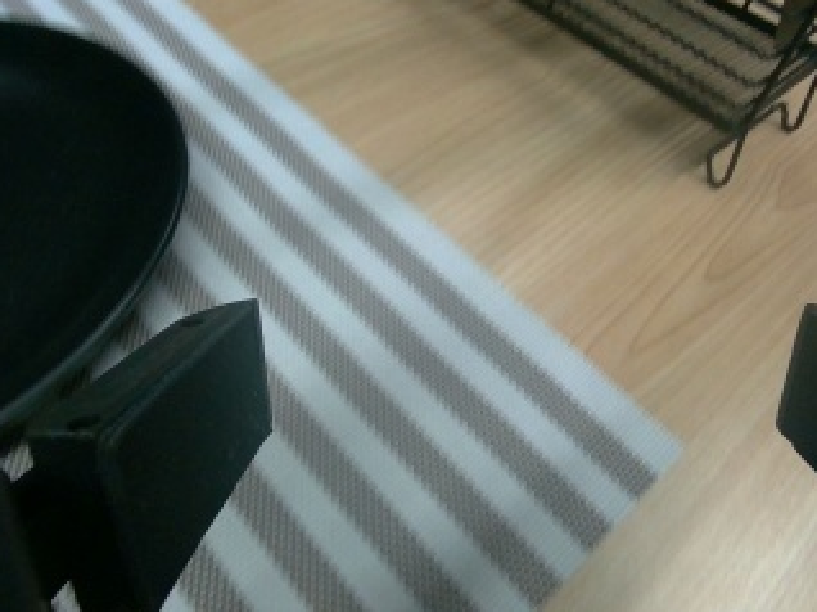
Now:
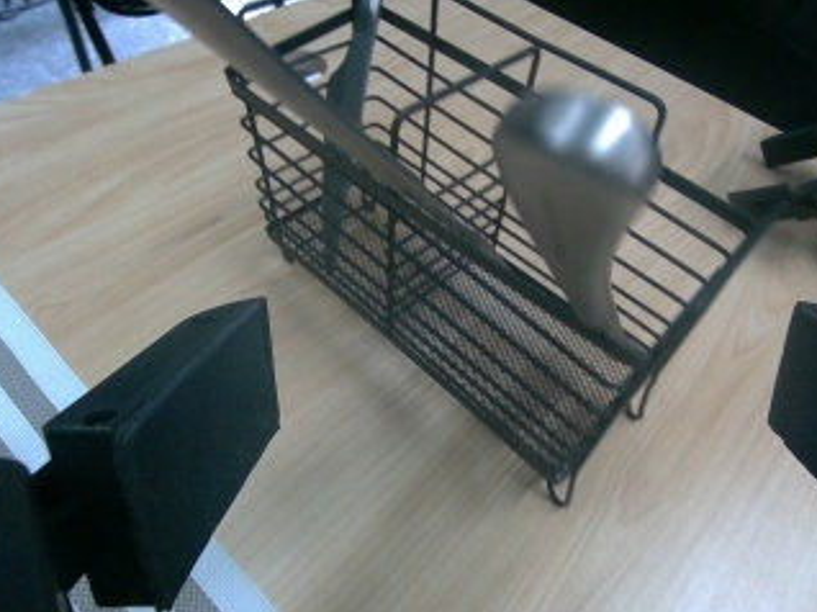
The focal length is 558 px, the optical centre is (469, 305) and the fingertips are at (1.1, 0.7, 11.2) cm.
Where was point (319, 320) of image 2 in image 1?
[467, 29]
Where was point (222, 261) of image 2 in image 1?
out of view
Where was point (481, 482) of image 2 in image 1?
[636, 162]
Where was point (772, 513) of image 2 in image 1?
out of view
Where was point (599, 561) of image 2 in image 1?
[756, 236]
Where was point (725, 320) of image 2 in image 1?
out of view
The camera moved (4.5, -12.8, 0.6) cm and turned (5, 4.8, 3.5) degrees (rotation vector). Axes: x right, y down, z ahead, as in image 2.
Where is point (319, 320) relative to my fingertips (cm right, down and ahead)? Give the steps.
Same point in image 1: (467, 29)
Lens distortion: small
With the camera's turn undone = (467, 29) rotated by (-5, -4.8, -3.5) degrees = (406, 88)
Shift in y = 88 - 320 = -232 px
Pixels from centre = 88 - 305 = -217 px
Depth = (focal length * move down - pixels from centre * move ahead) / shift = (558 * (-12.8) - (-217) * 0.6) / (-232) = (-7142.4 - (-130.2)) / (-232) = -7012.2 / (-232) = 30.2 cm
Right of the camera = (x - centre x) * depth / focal length = (319 - 469) * 30.2 / 558 = -8.1 cm
Down from the camera = (y - centre y) * depth / focal length = (320 - 305) * 30.2 / 558 = 0.8 cm
From the fingertips = (right, down, depth) - fingertips = (-8.1, 0.8, 30.2) - (1.1, 0.7, 11.2) = (-9.2, 0.1, 19.0) cm
Would the fingertips close on that exact spot? no
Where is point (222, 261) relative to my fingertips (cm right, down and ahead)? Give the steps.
Same point in image 1: out of view, so can't triangulate
Depth ~ 31.6 cm
Right of the camera = (x - centre x) * depth / focal length = (222 - 469) * 31.6 / 558 = -14.0 cm
Down from the camera = (y - centre y) * depth / focal length = (261 - 305) * 31.6 / 558 = -2.5 cm
From the fingertips = (right, down, depth) - fingertips = (-14.0, -2.5, 31.6) - (1.1, 0.7, 11.2) = (-15.1, -3.2, 20.4) cm
Would the fingertips close on that exact spot? no
